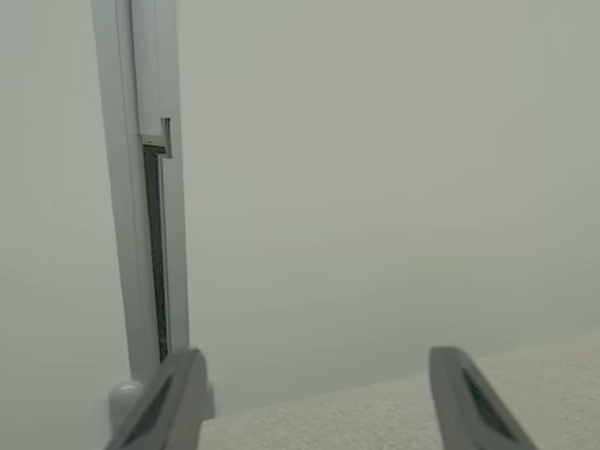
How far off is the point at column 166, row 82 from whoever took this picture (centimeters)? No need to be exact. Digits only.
53
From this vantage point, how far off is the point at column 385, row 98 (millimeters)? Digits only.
619
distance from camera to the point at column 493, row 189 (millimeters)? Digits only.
707
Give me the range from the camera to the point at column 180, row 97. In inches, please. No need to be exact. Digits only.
21
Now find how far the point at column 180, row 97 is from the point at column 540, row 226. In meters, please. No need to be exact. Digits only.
0.49
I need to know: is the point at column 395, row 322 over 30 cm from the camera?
yep
